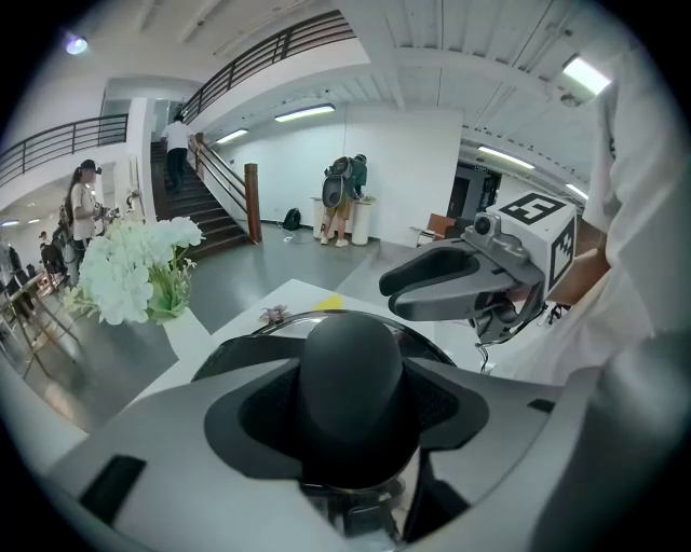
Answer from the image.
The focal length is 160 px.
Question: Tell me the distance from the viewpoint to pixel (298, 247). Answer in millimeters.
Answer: ~2452 millimeters

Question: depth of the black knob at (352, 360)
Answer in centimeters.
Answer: ~9.4 centimeters

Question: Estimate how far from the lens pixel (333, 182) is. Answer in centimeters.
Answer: ~204.7 centimeters

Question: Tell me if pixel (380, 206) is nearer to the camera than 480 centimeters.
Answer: yes

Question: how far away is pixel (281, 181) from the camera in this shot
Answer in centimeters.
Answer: ~318.3 centimeters

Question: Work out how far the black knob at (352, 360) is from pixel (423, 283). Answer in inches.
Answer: ~3.2 inches

